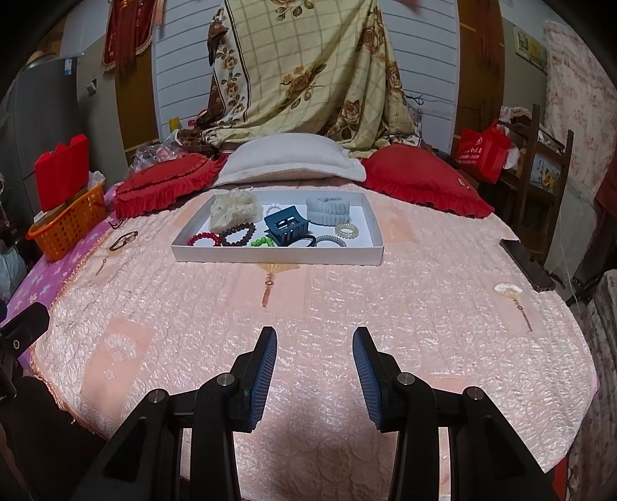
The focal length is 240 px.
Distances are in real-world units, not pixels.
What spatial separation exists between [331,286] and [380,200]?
0.307m

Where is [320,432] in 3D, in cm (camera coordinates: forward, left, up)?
(17.4, -0.9, -14.0)

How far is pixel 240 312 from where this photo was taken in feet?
0.917

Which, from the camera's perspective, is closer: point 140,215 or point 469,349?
point 469,349

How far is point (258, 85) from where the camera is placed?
86.1 cm

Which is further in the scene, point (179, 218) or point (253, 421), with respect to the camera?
point (179, 218)

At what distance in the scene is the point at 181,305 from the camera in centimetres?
28.5

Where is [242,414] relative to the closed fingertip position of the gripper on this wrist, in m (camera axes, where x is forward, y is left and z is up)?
(-0.069, 0.022, -0.006)

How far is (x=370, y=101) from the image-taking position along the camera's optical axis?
2.835ft

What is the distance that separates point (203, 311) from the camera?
0.913 feet

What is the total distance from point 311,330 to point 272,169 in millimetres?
446

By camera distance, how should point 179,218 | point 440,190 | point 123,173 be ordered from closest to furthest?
point 179,218
point 440,190
point 123,173

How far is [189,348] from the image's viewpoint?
0.780 ft

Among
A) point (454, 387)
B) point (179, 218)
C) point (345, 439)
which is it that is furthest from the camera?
point (179, 218)

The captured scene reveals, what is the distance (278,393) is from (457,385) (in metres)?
0.186

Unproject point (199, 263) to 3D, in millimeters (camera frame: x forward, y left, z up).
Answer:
(352, 179, 16)

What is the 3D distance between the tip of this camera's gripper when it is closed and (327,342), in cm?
12.7

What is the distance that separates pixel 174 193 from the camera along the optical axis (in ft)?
1.606

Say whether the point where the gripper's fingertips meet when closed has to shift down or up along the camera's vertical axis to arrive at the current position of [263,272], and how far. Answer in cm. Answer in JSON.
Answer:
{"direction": "up", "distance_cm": 3.8}

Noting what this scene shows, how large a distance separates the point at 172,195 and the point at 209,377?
0.475m

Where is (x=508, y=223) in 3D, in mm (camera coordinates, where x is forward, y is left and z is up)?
(867, -988, 251)

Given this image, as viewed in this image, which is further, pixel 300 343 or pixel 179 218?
pixel 179 218

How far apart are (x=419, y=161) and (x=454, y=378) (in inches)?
21.96

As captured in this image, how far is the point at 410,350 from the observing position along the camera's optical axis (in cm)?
23.6

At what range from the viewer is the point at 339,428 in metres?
0.177

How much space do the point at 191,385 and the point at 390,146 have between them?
2.589 feet

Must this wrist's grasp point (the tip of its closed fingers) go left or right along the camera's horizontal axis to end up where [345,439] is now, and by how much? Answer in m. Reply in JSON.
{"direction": "right", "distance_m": 0.029}
